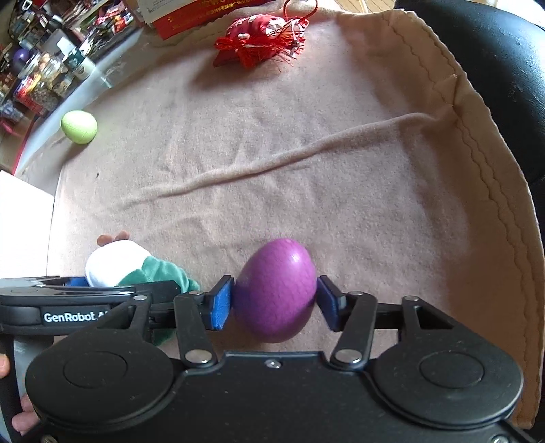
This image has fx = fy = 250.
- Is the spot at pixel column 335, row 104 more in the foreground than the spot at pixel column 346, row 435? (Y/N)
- N
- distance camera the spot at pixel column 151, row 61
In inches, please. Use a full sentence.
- Seen from the camera, the spot at pixel column 151, row 61 lies at a depth of 12 inches.
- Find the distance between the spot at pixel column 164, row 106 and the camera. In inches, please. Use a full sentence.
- The distance between the lens and the spot at pixel column 164, row 106 is 10 inches.
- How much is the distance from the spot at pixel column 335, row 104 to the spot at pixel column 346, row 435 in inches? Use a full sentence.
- distance from the spot at pixel column 335, row 104 to the spot at pixel column 346, row 435 is roughly 9 inches
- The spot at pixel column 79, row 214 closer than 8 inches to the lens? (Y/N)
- N
